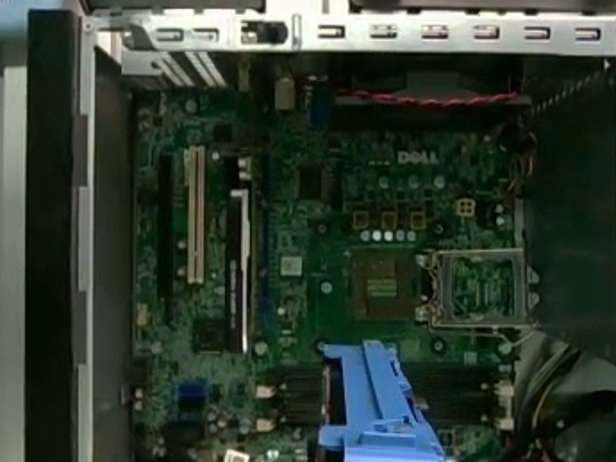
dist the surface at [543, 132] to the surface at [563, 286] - 97 millimetres
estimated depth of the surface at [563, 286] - 382 millimetres
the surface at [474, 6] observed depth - 462 millimetres
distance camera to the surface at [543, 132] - 419 millimetres
